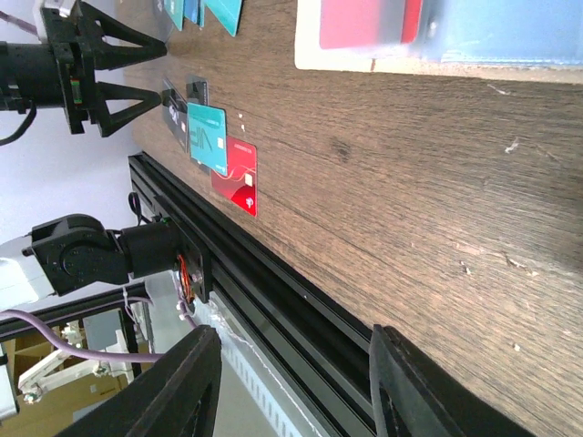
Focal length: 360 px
is the blue card near (207, 120) left of the jaws
(yes/no)
Answer: yes
is the red card near (238, 186) left of the jaws
(yes/no)
Answer: yes
What is the projected distance from the fingertips to the red card near (238, 186) along the approach direction? A rough figure will do.
Answer: approximately 20 centimeters
Where along the depth axis is the blue card near (207, 120), counting from the camera? A rough figure will do.
Answer: approximately 31 centimeters
Should the gripper go up or down in the onboard camera view so it's aimed squarely at the blue card near (207, 120)?
Answer: up
